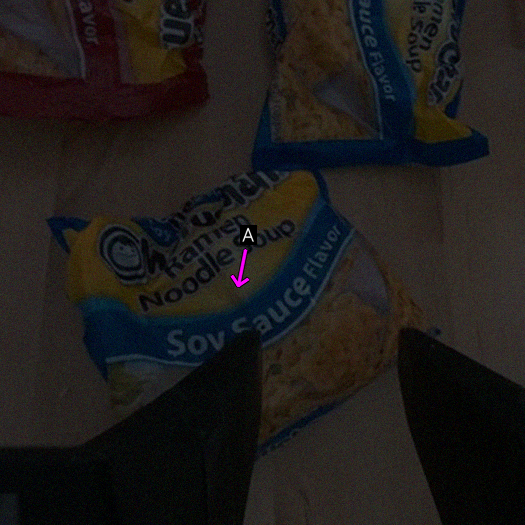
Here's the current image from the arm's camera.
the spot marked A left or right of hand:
Left
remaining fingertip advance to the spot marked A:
5 cm
